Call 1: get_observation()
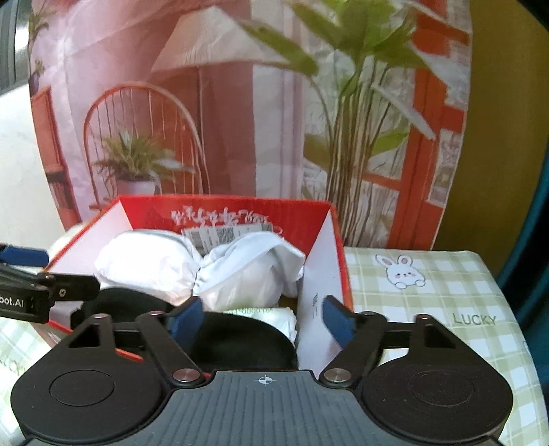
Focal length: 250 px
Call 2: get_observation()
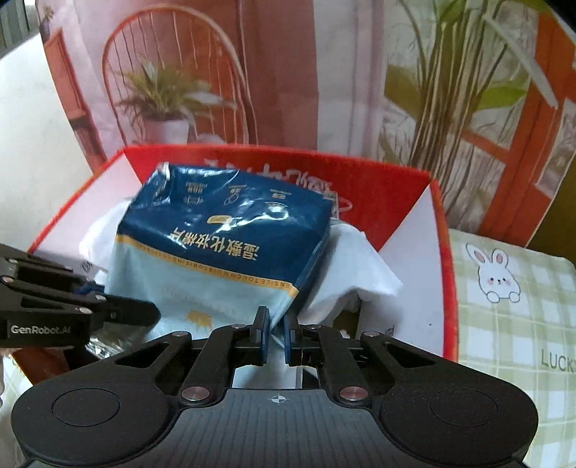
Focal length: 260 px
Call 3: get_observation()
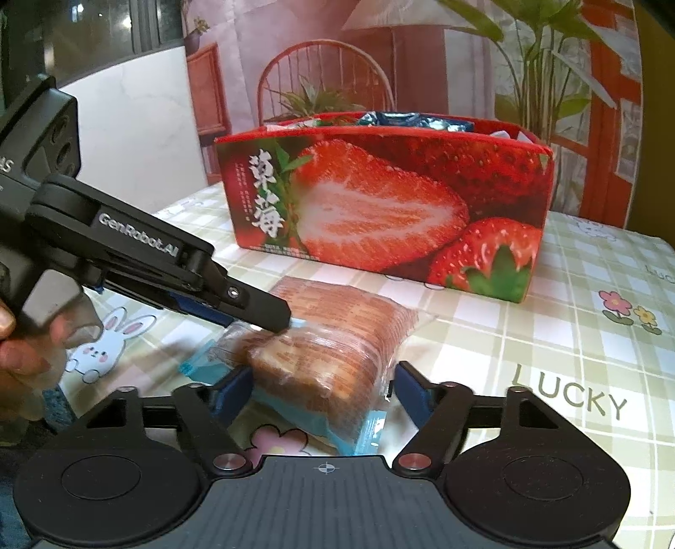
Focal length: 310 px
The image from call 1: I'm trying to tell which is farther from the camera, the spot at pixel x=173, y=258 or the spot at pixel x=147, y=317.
Probably the spot at pixel x=173, y=258.
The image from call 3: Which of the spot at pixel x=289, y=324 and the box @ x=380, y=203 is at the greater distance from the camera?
Probably the box @ x=380, y=203.
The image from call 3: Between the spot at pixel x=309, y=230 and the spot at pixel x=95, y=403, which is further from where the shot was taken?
the spot at pixel x=309, y=230
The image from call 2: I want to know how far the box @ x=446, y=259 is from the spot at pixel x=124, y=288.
Estimated: 207 mm.
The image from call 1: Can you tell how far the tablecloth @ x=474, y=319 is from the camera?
I'd say 279 mm.
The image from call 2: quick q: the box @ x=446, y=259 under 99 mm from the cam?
No.
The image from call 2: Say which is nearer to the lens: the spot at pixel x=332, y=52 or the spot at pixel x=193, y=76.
The spot at pixel x=332, y=52 is closer to the camera.
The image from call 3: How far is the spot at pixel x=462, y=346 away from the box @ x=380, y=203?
The distance is about 129 mm.
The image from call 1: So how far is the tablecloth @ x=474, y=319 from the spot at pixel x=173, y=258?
Around 433 mm.
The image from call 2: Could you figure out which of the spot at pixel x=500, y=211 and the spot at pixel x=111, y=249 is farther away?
That's the spot at pixel x=500, y=211.
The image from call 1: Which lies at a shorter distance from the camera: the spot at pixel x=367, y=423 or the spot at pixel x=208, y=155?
the spot at pixel x=367, y=423
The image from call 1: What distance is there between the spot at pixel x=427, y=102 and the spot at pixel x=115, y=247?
Looks like 526 mm.
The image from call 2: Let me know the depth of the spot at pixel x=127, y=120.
I'd estimate 538 mm.
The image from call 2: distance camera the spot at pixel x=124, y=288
169 mm.
